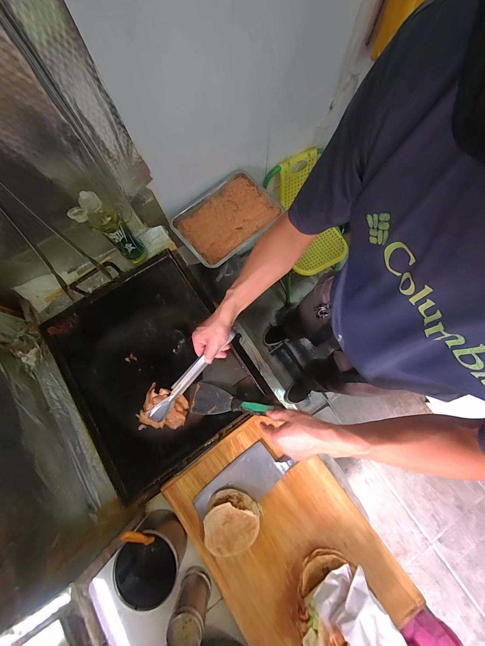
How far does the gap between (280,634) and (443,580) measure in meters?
1.139

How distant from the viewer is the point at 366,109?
8.91 inches

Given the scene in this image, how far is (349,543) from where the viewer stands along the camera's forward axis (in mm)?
489

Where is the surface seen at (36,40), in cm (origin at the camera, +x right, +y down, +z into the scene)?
(-32.4, -44.7, 37.7)

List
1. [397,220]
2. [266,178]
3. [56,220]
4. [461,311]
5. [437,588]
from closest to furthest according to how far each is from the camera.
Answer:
[461,311] < [397,220] < [56,220] < [266,178] < [437,588]

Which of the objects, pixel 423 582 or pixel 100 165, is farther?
pixel 423 582

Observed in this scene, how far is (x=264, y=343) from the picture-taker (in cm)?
132.5

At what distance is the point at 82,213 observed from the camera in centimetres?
49.6

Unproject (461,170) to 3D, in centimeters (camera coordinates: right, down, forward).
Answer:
(16.7, -11.6, 18.2)

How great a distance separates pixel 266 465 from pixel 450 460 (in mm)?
331

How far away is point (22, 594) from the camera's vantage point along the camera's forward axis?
0.355 m

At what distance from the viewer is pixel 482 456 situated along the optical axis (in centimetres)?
30.8

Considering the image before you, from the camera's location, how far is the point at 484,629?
102.8 cm

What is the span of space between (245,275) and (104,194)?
0.401 m

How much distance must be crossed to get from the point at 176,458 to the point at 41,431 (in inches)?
12.55

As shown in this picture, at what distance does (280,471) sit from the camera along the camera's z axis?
0.517 meters

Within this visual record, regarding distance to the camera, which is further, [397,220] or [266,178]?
[266,178]

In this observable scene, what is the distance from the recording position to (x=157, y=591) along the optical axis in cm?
44.8

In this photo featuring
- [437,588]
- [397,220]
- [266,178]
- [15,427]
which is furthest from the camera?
[437,588]

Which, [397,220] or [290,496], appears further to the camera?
[290,496]

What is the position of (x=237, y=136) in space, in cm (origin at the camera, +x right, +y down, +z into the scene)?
(-1.5, -59.8, 76.5)

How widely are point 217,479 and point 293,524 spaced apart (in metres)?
0.182

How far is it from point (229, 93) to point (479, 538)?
6.578 ft
